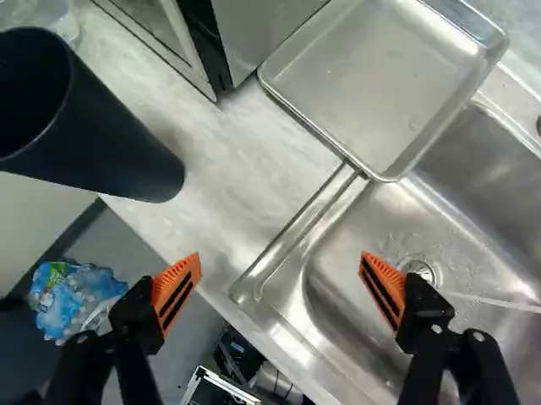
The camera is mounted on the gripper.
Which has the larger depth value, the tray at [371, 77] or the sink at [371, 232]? the sink
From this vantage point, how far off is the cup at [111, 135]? ~5.4 inches
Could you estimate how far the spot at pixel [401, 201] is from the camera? ~18.9 inches
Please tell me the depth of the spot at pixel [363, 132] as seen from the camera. ~11.0 inches
